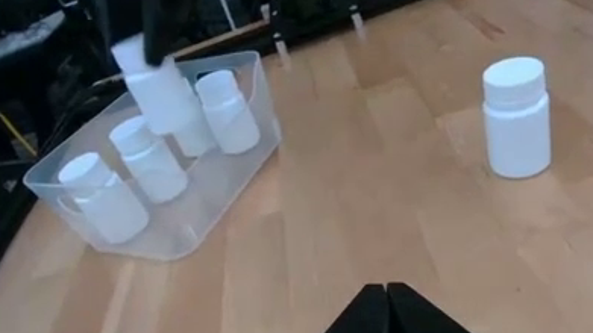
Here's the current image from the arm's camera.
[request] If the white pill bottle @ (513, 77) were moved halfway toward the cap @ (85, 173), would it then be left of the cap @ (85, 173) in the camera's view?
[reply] No.
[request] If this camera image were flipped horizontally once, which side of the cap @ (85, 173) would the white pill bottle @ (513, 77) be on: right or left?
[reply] Left.
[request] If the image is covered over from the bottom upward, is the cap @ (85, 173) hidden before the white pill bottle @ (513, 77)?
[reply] Yes.
